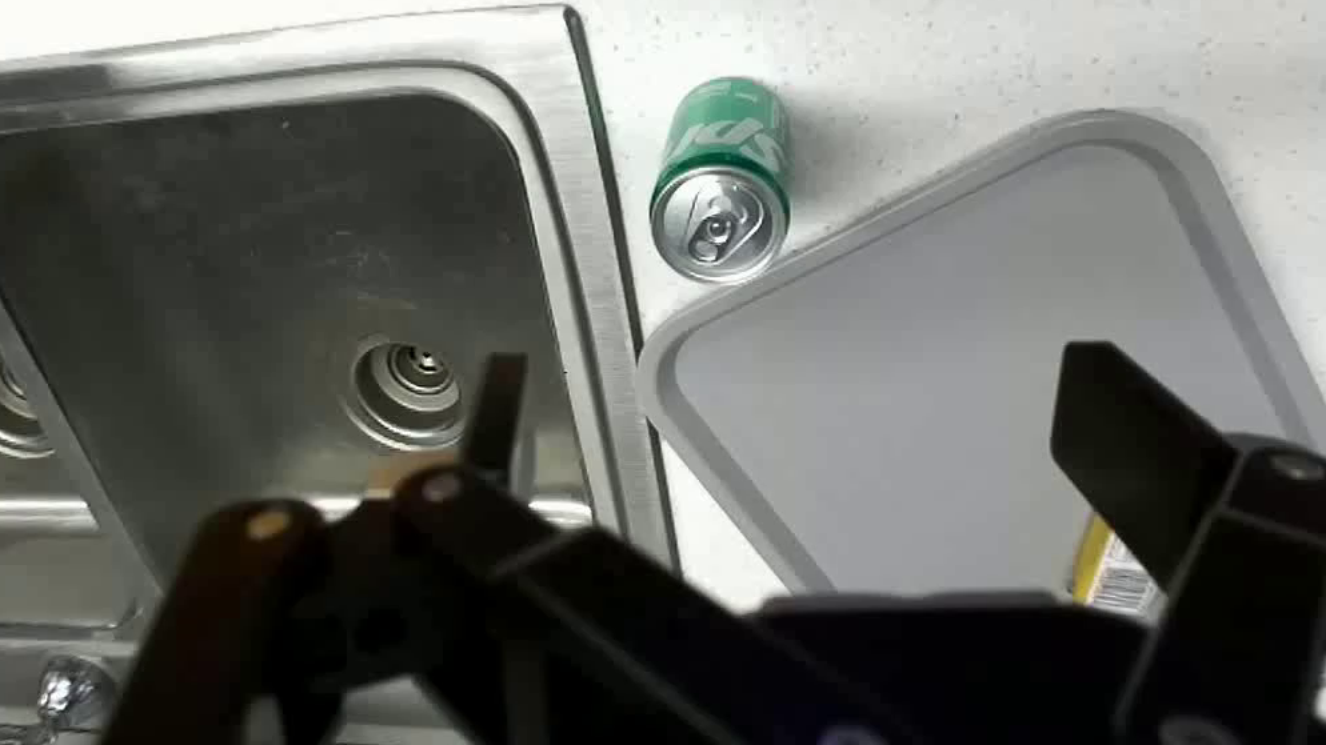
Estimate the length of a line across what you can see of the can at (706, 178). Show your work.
Real size ≈ 5.1 cm
Edge pixels: (659, 177), (787, 182)
Size in the image = √((787 - 659)² + (182 - 177)²) = 128 px
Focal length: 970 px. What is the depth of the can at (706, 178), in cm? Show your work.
Distance from the camera = focal length · real size / size in the image = 970 · 5.1 / 128 = 38.6 cm
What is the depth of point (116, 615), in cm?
79.6
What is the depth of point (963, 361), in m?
0.521
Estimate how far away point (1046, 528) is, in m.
0.568
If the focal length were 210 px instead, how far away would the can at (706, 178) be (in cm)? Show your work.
Distance from the camera = focal length · real size / size in the image = 210 · 5.1 / 128 = 8.4 cm
